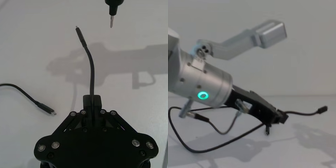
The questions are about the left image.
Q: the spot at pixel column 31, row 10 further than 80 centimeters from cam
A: No.
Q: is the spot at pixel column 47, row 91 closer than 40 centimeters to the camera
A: Yes.
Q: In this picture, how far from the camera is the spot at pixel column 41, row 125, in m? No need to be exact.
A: ~0.23 meters.
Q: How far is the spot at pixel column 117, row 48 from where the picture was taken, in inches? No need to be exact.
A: ~12 inches.
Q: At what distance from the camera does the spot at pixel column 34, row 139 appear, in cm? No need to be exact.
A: ~22 centimeters.
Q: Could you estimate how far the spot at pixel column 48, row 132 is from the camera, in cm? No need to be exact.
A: ~22 centimeters.
